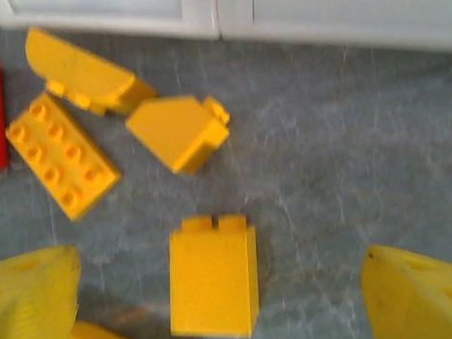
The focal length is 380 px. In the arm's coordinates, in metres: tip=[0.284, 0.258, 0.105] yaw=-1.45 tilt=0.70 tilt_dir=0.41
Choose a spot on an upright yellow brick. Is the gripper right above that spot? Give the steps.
Upright yellow brick: pixel (214, 275)
Going straight down, the gripper lands at: (260, 239)
Offset right in the picture ~ -0.017 m
Offset up in the picture ~ -0.013 m
Picture right, in the arm's axes = (cos(yaw), sin(yaw)) = (cos(-1.45), sin(-1.45)) = (0.121, -0.993)
Picture up, in the arm's axes = (-sin(yaw), cos(yaw)) = (0.993, 0.121)
Move = offset right * picture right + offset up * picture up = -0.017 * (0.121, -0.993) + (-0.013) * (0.993, 0.121) = (-0.015, 0.015) m
Target = tip + move = (0.284, 0.258) + (-0.015, 0.015) = (0.269, 0.273) m
Length of the move = sqrt((-0.015)**2 + 0.015**2) = 0.021 m
Lined up (within 0.02 m)? 0.021 >= 0.02, so no
